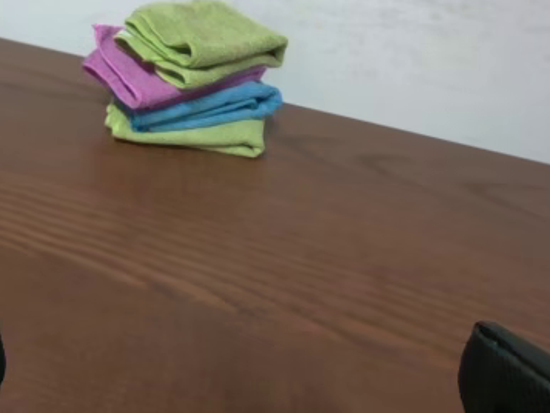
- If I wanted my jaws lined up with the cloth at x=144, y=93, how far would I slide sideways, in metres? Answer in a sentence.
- I need to move sideways to line up with the cloth at x=144, y=93, and the move is 0.076 metres to the left.
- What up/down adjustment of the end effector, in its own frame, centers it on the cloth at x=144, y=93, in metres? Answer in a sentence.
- The up/down move of the end effector in its own frame that lines it up with the cloth at x=144, y=93 is 0.064 metres down.
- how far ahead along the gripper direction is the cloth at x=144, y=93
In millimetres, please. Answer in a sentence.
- The forward offset of the cloth at x=144, y=93 from the gripper's fingertips along the gripper's pointing direction is 353 millimetres.
